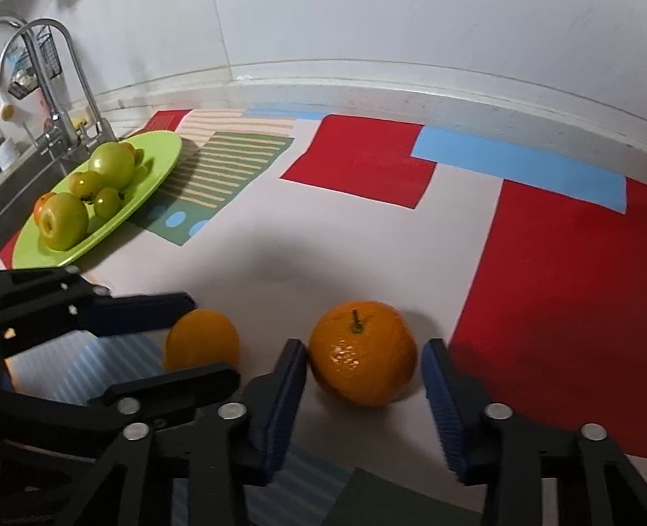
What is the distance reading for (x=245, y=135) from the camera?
29.4 cm

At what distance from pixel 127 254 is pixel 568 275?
0.924 ft

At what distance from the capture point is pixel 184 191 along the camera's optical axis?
0.848 feet

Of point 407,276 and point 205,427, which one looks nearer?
point 205,427

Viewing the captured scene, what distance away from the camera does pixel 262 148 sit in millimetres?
274

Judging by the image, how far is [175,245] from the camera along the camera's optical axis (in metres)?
0.213

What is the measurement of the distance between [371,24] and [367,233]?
6.93 inches

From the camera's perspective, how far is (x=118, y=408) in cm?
8.5

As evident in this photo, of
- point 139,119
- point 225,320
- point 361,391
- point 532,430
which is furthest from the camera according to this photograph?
point 139,119

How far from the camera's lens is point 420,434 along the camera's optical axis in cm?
11.3

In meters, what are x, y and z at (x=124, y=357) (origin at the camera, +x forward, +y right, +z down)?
(0.158, -0.112, 0.052)

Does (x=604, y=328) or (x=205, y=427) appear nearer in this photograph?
(x=205, y=427)

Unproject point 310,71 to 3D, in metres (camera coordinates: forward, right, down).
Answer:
(0.277, -0.017, -0.178)

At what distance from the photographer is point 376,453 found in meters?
0.111

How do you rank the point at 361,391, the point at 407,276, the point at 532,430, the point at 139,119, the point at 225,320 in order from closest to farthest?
the point at 532,430 < the point at 361,391 < the point at 225,320 < the point at 407,276 < the point at 139,119

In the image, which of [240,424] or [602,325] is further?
[602,325]

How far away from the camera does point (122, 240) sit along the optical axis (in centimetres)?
23.1

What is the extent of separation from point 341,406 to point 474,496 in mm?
64

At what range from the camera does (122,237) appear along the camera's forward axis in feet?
0.765

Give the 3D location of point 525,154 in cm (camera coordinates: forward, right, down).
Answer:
(19.4, 13.9, -7.6)

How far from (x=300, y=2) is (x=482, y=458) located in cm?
32.5

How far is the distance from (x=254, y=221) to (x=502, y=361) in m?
0.166

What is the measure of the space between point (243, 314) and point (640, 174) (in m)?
0.280
